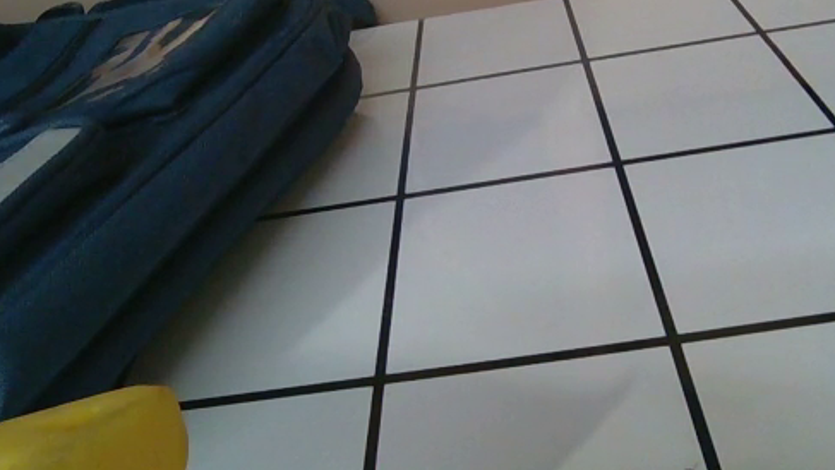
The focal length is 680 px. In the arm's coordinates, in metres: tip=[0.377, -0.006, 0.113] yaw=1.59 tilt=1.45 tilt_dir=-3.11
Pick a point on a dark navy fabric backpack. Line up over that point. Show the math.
Dark navy fabric backpack: pixel (129, 131)
Going straight down, the gripper lands: below the image
Gap right in the image: about -0.147 m
Gap up in the image: about 0.163 m
Image right, in the arm's axes = (cos(yaw), sin(yaw)) = (cos(1.59), sin(1.59)) = (-0.019, 1.000)
Image up, in the arm's axes = (-sin(yaw), cos(yaw)) = (-1.000, -0.019)
Move = gap right * image right + gap up * image up = -0.147 * (-0.019, 1.000) + 0.163 * (-1.000, -0.019) = (-0.160, -0.150) m
Goal = tip + move = (0.377, -0.006) + (-0.160, -0.150) = (0.217, -0.156) m
Distance to move = sqrt((-0.160)^2 + (-0.150)^2) = 0.219 m
Lined up before moving (within 0.02 m)? 0.219 >= 0.02, so no
